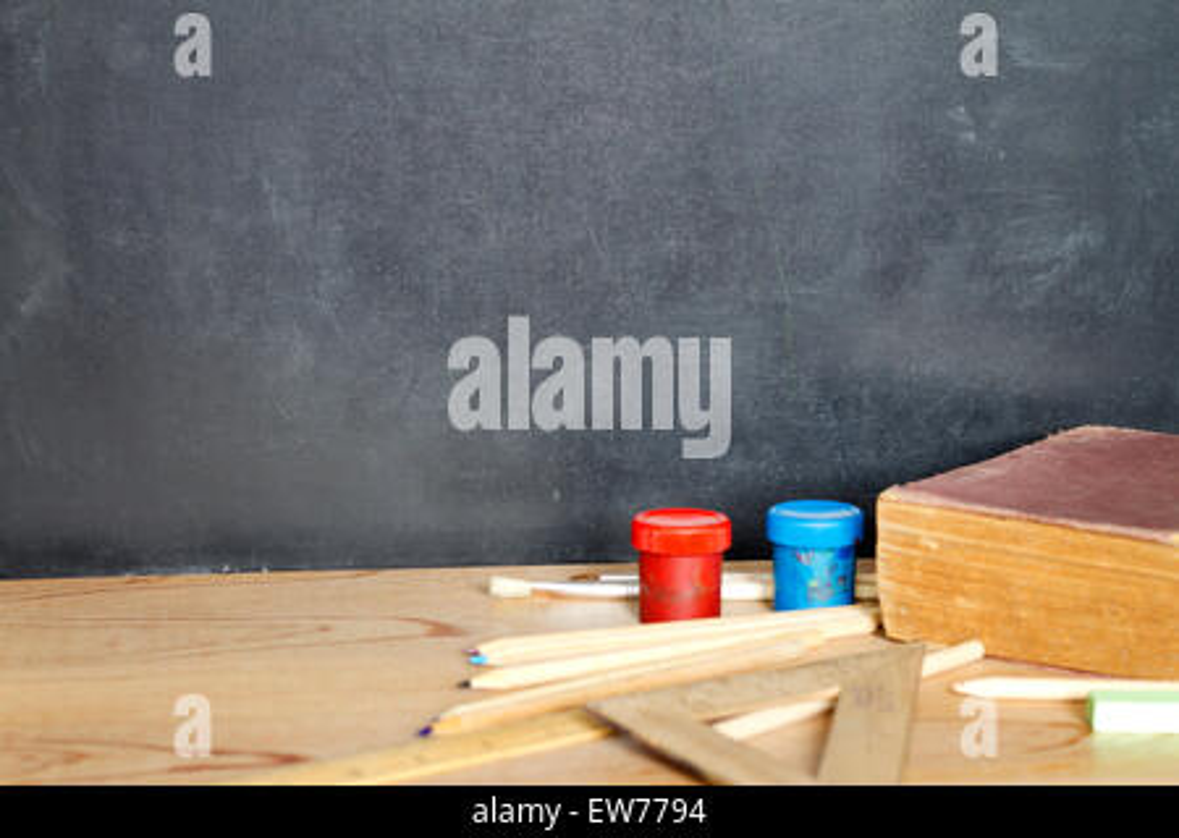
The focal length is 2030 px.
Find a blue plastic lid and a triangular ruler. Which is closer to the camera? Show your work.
Blue plastic lid: pixel (816, 525), depth ≈ 76.0 cm
Triangular ruler: pixel (748, 765), depth ≈ 61.0 cm
Depths: 61.0 < 76.0
Closer to the camera: triangular ruler
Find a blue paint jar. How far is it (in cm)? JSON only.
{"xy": [813, 553], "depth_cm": 76.5}
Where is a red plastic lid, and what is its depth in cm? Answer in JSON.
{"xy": [682, 532], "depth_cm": 74.6}
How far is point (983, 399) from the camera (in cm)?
87.4
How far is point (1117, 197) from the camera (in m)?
0.87
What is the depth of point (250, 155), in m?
0.83
